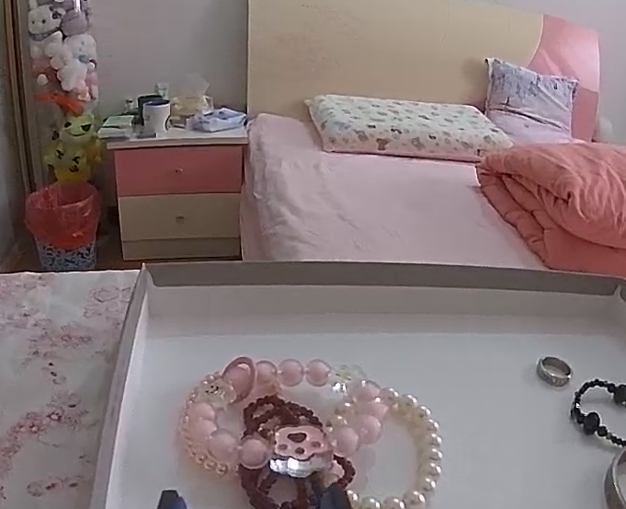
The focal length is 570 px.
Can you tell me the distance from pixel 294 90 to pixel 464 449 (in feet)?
6.555

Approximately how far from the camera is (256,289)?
1.080 feet

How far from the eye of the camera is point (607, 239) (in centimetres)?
112.1

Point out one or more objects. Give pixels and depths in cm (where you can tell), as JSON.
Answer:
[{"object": "bed", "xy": [395, 211], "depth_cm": 138.7}, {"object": "nightstand", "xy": [179, 189], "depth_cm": 191.2}, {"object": "pink bead bracelet", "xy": [206, 428]}, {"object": "black bead bracelet", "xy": [614, 413]}, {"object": "pearl bracelet", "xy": [427, 445]}, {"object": "ring", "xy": [552, 371]}]

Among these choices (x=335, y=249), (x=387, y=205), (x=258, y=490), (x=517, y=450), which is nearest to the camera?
(x=258, y=490)

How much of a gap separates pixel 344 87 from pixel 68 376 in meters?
2.005

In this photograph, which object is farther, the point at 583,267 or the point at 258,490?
the point at 583,267

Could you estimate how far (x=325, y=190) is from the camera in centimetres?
146.5

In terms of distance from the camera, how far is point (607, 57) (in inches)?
89.68

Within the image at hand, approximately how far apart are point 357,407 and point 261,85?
197.4 centimetres

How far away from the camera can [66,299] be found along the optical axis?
1.127ft

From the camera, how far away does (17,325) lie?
1.023 ft

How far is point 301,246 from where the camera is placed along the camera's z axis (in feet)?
3.847

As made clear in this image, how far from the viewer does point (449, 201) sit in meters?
1.500

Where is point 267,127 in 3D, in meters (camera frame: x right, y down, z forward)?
(-0.151, -0.454, 1.976)

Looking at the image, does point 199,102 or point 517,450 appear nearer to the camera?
point 517,450

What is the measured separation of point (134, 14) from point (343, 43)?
78.9 cm

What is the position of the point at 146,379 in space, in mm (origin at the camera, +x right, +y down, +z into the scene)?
(-83, 61, 270)
